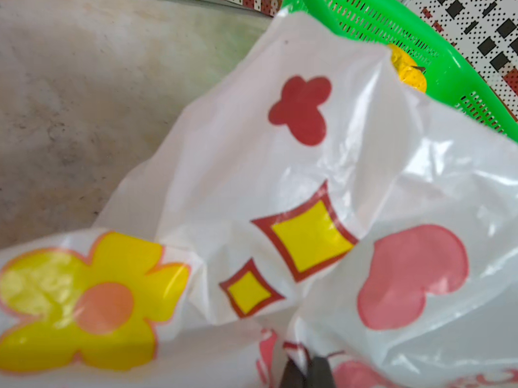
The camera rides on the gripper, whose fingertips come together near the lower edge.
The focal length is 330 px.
Q1. In which lateral direction, left or right, does the green basket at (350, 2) sit relative to the gripper?
A1. Looks like right.

Q2. Find how much the bag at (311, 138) is above or below the end effector axis, per the wrist camera.
A2. Move 6cm up.

Q3. How far is it, along the gripper's heading, from the fingertips to the green basket?
A3. Roughly 31cm ahead of the tips.

Q4. State the up/down offset of the green basket from the gripper's pointing line in the gripper's own frame.
A4. A correction of 10cm up.

